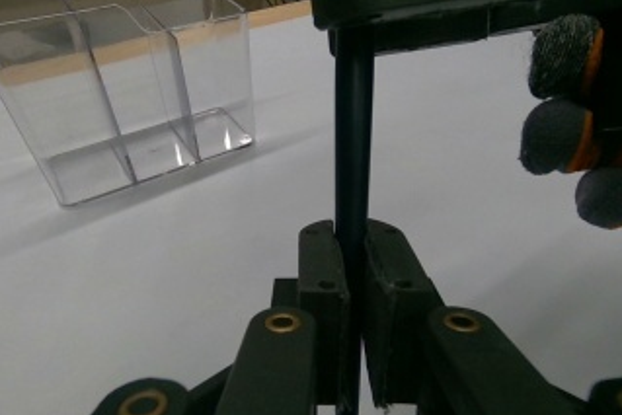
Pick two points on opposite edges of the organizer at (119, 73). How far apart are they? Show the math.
Real size: about 12.8 cm
Opposite edges: (4, 102), (250, 102)
Size in the image = 250 - 4 = 246 px
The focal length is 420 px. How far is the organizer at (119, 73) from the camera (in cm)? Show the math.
Depth = focal length * real size / size in the image = 420 * 12.8 / 246 = 21.9 cm
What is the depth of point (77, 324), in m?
0.190
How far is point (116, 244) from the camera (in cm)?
22.4
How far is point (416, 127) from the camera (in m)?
0.308
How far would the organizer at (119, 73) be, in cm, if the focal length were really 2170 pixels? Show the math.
Depth = focal length * real size / size in the image = 2170 * 12.8 / 246 = 112.9 cm
